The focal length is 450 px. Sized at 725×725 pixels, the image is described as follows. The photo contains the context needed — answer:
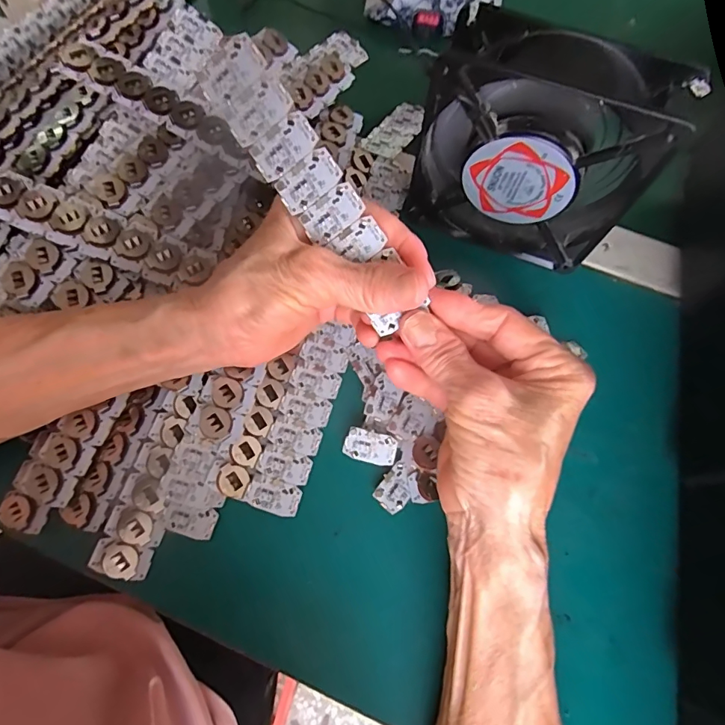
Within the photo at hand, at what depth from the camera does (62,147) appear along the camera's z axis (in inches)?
11.02

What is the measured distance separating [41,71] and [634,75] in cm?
35.3

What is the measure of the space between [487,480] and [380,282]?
0.098m

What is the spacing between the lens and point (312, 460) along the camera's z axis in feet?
0.865

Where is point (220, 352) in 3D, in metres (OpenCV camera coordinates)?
(-0.071, -0.005, 0.222)

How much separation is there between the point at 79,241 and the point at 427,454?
0.231 m

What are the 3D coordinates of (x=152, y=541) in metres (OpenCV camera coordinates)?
(-0.118, 0.100, 0.243)

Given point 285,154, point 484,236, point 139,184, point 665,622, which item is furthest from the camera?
point 484,236

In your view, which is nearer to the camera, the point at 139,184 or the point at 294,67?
the point at 139,184

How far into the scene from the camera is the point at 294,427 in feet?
0.874

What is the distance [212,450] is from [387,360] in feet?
0.374

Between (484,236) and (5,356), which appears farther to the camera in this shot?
(484,236)

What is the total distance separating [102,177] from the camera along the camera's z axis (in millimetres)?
271

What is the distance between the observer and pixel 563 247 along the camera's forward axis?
11.84 inches

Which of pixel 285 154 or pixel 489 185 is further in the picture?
pixel 489 185

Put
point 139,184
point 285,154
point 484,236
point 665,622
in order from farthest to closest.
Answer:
point 484,236 → point 139,184 → point 665,622 → point 285,154

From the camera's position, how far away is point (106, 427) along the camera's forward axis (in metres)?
0.252

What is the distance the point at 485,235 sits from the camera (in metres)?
0.324

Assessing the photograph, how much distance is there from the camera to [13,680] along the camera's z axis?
0.893ft

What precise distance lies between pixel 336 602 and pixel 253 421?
11.2cm

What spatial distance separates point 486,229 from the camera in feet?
1.067

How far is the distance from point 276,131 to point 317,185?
29 mm

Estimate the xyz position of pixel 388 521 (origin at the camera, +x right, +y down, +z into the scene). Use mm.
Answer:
(14, 90, 253)
